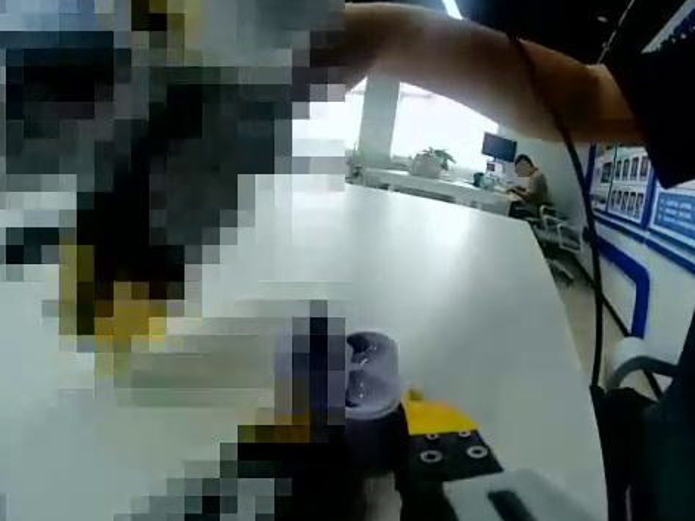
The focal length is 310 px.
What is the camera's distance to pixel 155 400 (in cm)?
10.7

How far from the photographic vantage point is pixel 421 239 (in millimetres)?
410

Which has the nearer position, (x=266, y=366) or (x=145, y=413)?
(x=145, y=413)

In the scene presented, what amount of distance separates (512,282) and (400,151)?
422.0cm

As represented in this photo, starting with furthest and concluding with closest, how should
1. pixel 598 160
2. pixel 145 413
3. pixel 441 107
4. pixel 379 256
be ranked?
pixel 441 107 → pixel 598 160 → pixel 379 256 → pixel 145 413

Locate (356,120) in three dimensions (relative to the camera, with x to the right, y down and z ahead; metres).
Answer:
(0.114, -2.031, 4.210)

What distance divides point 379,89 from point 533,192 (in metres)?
2.539

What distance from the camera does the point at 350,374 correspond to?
100mm

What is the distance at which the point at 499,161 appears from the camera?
3.801 meters

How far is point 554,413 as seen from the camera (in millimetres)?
120

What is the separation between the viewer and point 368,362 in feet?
0.347

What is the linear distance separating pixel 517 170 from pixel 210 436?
4.402 metres

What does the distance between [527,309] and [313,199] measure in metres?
0.456

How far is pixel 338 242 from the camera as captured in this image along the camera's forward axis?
0.354m

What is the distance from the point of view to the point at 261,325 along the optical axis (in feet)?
0.587

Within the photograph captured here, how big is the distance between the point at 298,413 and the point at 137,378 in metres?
0.092

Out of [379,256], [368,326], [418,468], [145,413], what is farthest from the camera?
[379,256]

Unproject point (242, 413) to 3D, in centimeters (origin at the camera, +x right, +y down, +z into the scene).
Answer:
(-4.4, 6.4, 11.4)

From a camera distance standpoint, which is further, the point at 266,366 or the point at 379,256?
the point at 379,256

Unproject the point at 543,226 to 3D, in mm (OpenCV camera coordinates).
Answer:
(2088, -345, 2839)

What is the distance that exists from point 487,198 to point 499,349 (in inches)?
85.60

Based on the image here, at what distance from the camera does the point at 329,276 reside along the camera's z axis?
26.0 cm

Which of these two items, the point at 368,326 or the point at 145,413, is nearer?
the point at 145,413
